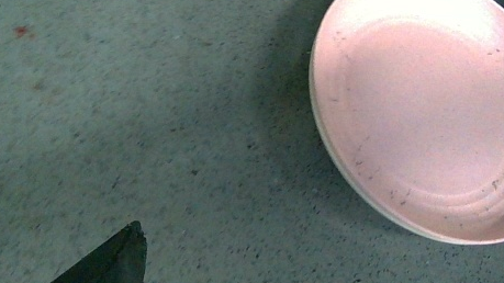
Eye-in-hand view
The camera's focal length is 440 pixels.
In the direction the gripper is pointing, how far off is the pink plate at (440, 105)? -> Around 23.5 centimeters forward.
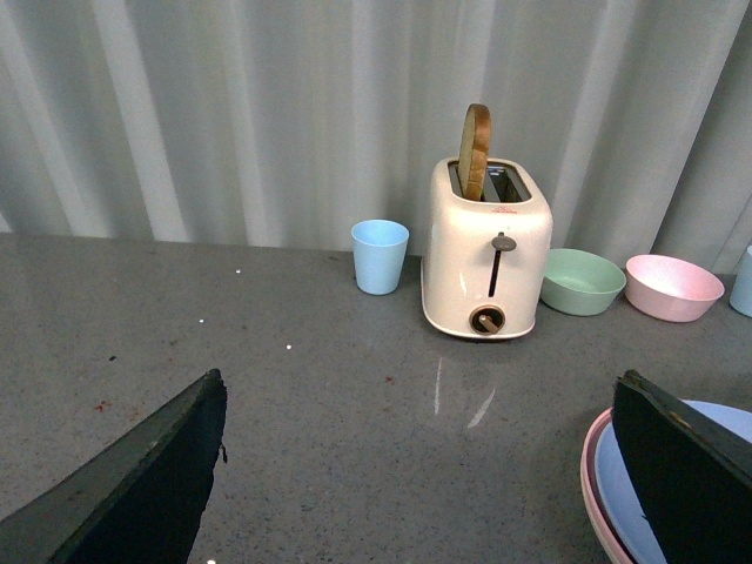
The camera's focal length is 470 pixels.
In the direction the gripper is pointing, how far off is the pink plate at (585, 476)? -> Around 15.5 centimeters forward.
